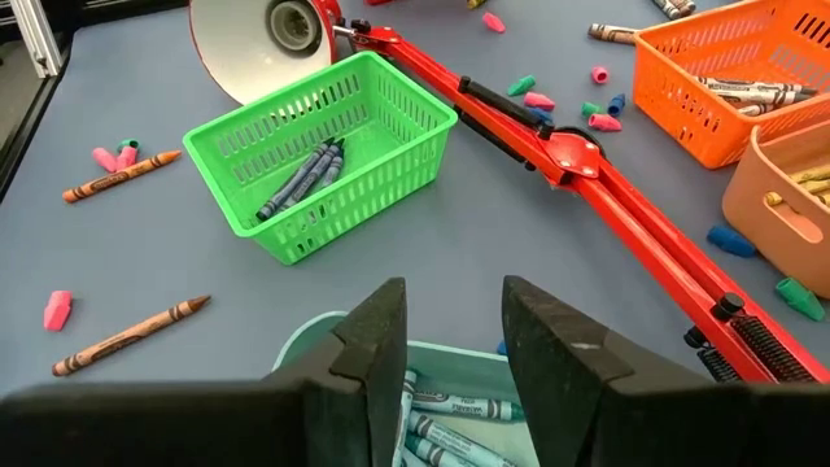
The physical width of the green basket at column 358, row 103 comes out to 0.150 metres.
Out of the brown crayon at column 79, row 361 and the green basket at column 358, row 103, closest to the camera is the brown crayon.
